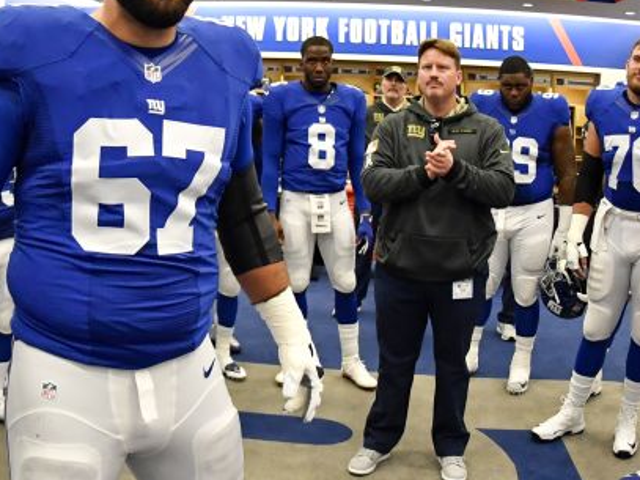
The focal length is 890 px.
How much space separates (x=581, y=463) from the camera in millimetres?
4432

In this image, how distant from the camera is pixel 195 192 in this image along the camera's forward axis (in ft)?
6.27

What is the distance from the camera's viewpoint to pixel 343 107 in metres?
5.63

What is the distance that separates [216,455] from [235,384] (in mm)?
3247

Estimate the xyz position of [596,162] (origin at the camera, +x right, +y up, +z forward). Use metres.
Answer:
(1.44, 0.42, 5.39)

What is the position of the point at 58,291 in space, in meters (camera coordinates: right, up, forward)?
(-0.55, -0.11, 1.79)

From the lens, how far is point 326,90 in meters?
5.62

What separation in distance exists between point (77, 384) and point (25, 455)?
0.66ft

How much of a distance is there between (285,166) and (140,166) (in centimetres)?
383

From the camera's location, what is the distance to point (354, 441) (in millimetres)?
4503

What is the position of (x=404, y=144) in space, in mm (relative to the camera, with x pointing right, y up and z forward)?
(333, 423, 4148)

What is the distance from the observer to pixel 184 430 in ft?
6.48

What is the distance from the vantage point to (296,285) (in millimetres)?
5693

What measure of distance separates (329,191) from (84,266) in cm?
383

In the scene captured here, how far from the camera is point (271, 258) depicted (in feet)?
7.31

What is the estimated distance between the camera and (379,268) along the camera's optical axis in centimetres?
408

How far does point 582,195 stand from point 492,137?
1.57 m
